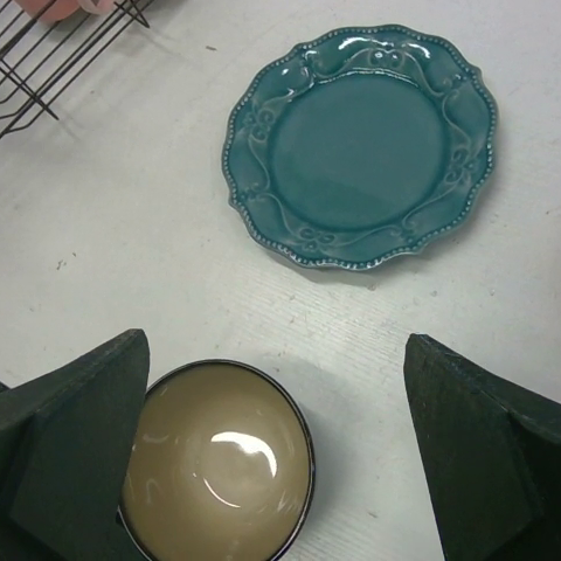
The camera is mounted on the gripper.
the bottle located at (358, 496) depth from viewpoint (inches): No bottle visible
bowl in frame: Yes
